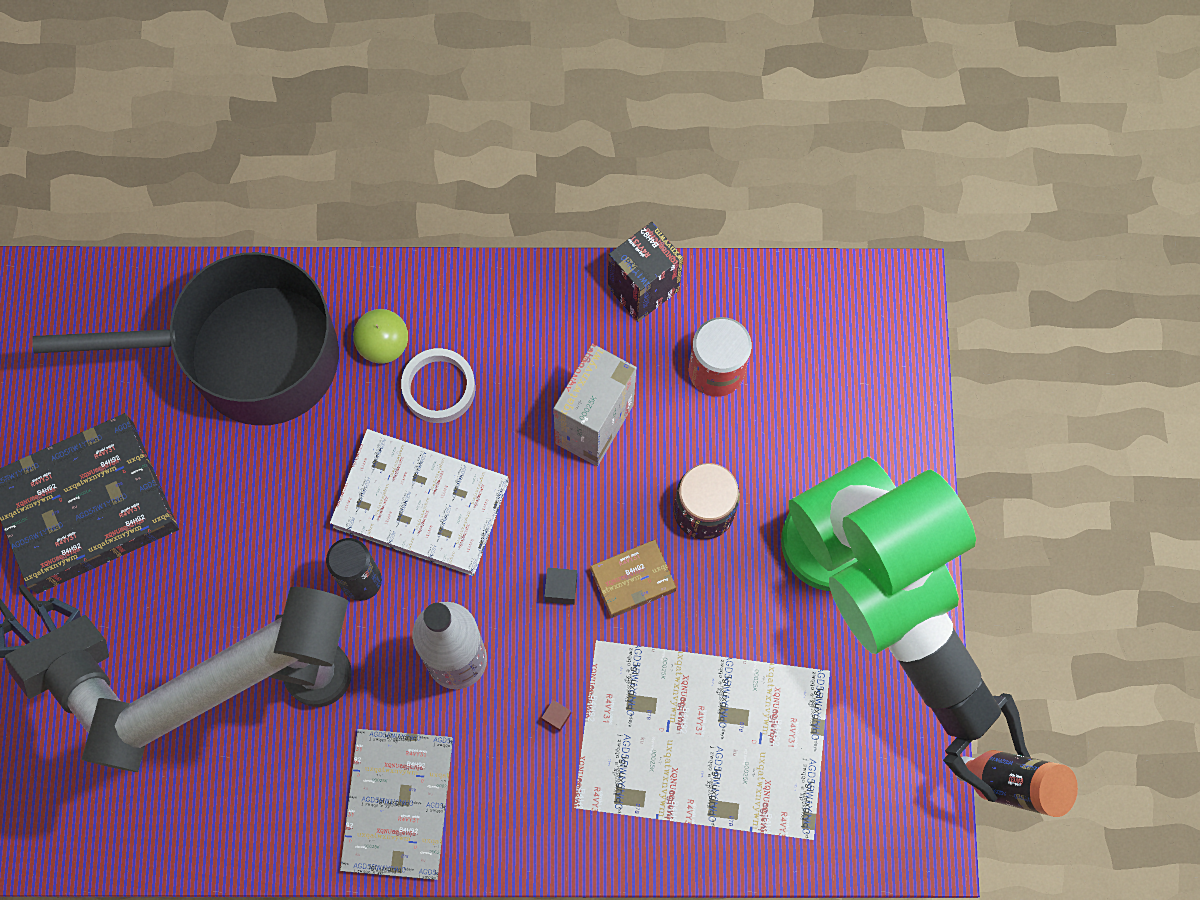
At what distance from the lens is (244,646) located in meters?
1.856

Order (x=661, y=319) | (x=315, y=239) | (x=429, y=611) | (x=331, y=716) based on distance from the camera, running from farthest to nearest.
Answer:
(x=315, y=239)
(x=661, y=319)
(x=331, y=716)
(x=429, y=611)

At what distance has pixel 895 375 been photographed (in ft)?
7.691

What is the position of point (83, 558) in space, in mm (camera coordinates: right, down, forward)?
(-647, 136, 2225)

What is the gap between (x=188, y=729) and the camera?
7.263ft

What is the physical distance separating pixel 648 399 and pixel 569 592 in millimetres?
287

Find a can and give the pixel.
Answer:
(354, 569)

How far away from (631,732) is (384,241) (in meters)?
1.342

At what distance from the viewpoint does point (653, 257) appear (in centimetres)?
225.9

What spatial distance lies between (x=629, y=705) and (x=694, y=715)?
0.270ft

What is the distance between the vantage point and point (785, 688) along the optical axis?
7.320ft

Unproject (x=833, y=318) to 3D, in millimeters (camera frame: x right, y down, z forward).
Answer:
(311, -175, 2365)

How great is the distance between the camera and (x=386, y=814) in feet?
7.136

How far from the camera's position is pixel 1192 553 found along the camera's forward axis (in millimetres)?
3100

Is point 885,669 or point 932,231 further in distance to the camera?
point 932,231

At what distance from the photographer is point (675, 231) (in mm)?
3259

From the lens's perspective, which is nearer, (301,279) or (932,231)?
(301,279)

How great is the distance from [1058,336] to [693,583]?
123.6 centimetres
